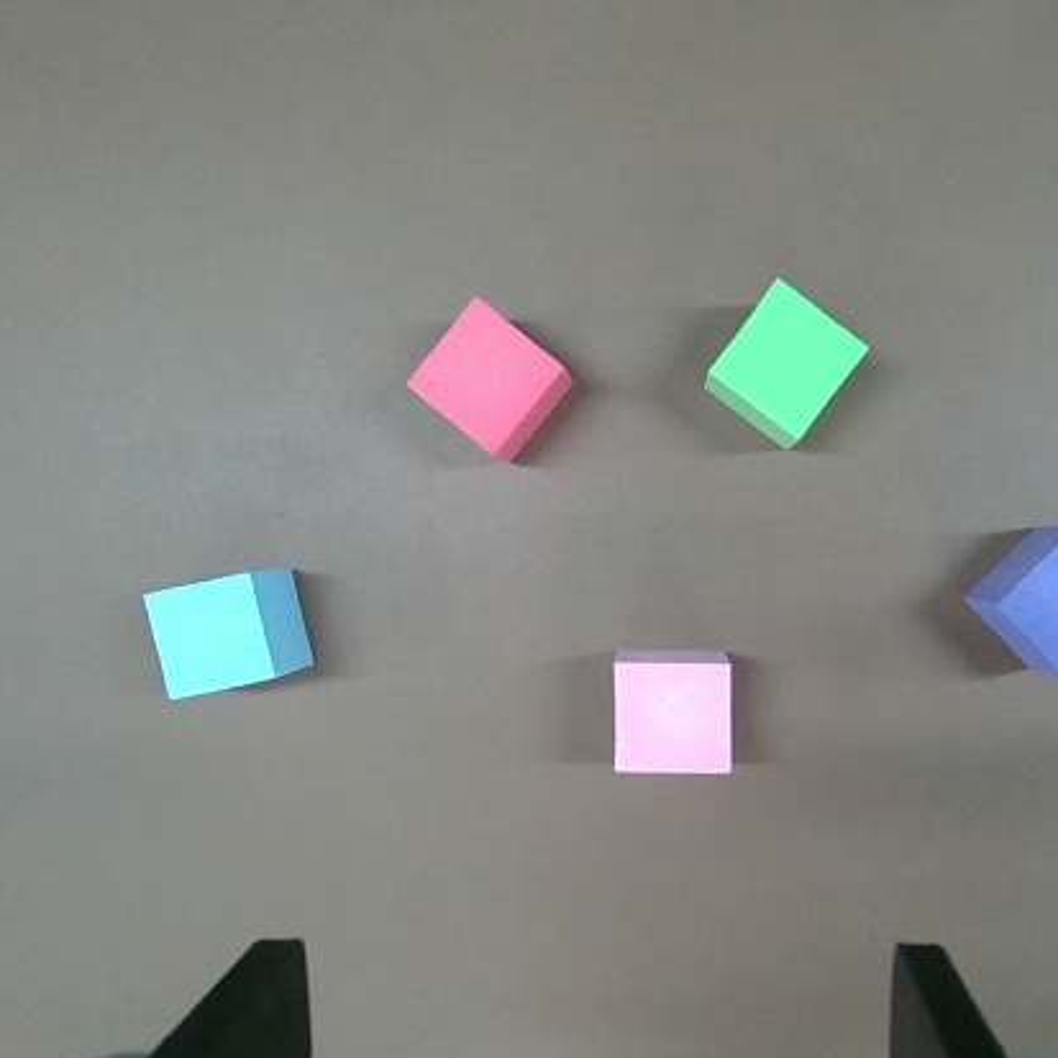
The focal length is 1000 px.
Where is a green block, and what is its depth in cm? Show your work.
Location: (787, 359)
Edges: (745, 416), (822, 314)
Size in pixels = √((822 − 745)² + (416 − 314)²) = 128 px
Physical size ≈ 6.5 cm
Depth = focal length × physical size ÷ size in pixels = 1000 × 6.5 ÷ 128 = 50.8 cm
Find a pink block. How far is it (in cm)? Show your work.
Location: (485, 377)
Edges: (456, 423), (527, 335)
Size in pixels = √((527 − 456)² + (423 − 335)²) = 113 px
Physical size ≈ 5.9 cm
Depth = focal length × physical size ÷ size in pixels = 1000 × 5.9 ÷ 113 = 52.2 cm
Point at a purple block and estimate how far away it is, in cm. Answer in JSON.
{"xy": [1054, 600], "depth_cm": 52.6}
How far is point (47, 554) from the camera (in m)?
0.58
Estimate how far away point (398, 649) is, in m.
0.59
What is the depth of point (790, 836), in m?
0.60
